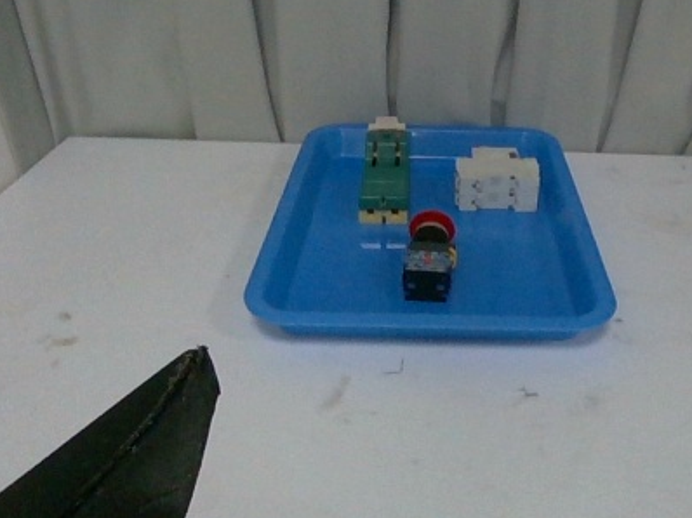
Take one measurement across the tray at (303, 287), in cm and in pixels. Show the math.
Real span ≈ 25.9 cm
Opposite edges: (270, 228), (593, 236)
Span in the image = √((593 − 270)² + (236 − 228)²) = 323 px
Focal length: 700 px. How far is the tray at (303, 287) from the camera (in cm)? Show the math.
Distance = focal length × real span ÷ span in the image = 700 × 25.9 ÷ 323 = 56.1 cm
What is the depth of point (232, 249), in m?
0.58
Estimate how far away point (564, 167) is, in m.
0.66
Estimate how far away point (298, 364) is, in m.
0.47
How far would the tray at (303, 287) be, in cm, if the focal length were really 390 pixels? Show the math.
Distance = focal length × real span ÷ span in the image = 390 × 25.9 ÷ 323 = 31.3 cm
